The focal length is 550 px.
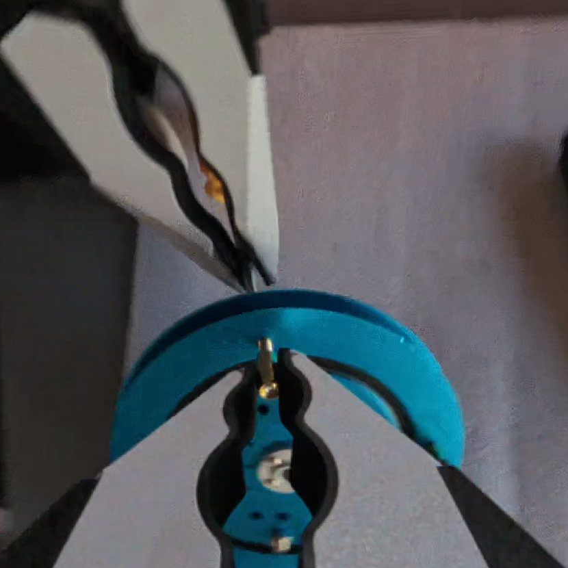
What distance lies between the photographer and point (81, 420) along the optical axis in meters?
0.25

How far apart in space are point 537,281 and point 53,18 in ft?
0.65

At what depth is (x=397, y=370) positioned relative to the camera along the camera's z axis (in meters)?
0.17

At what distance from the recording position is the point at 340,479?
0.09 m

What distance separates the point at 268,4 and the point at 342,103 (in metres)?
0.07

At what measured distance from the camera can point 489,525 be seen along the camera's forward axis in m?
0.08

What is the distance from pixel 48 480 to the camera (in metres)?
0.24

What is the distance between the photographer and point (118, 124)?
7.05 inches

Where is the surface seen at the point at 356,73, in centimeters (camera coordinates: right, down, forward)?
(3.3, -9.0, 28.6)

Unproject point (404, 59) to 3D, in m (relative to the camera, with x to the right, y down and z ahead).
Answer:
(0.054, -0.095, 0.285)

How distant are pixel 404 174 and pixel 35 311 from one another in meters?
0.18

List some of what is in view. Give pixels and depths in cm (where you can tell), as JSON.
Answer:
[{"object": "standoff", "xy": [265, 374]}, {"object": "blue disc", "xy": [363, 349], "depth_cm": 16.6}]

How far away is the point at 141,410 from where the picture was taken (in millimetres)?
169

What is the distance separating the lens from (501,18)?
28.6 centimetres
